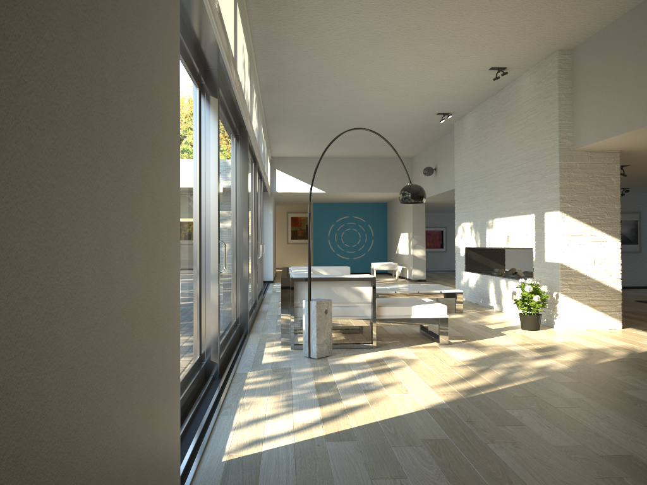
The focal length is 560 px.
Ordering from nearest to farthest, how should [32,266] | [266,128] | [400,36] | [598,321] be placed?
[32,266], [400,36], [598,321], [266,128]

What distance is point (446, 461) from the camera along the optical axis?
2.43m

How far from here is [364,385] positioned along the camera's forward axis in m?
3.74

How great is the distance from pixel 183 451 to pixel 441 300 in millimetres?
7068

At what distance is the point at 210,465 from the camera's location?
7.89ft

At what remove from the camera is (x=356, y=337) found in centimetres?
565

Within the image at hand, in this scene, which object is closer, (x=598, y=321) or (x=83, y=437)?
(x=83, y=437)

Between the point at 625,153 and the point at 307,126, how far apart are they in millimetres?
5340

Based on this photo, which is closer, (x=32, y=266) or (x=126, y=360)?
(x=32, y=266)

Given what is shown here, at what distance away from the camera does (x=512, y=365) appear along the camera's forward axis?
4.33 m

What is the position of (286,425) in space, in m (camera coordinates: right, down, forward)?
(-0.19, 0.99, 2.93)

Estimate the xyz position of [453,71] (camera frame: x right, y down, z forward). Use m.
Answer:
(1.60, -2.01, 6.87)

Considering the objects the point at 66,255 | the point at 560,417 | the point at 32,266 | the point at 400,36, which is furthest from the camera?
the point at 400,36

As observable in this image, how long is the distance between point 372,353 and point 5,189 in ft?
14.0

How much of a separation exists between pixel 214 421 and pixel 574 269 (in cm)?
457

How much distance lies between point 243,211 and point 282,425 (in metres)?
3.28

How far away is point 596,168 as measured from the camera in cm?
611

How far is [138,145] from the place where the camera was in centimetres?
149

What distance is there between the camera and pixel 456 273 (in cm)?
971

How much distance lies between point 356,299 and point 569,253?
2.57m

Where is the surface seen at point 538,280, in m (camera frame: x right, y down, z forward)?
(2.32, 0.49, 6.03)

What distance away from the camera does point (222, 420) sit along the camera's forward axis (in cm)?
302

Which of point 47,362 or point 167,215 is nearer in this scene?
point 47,362
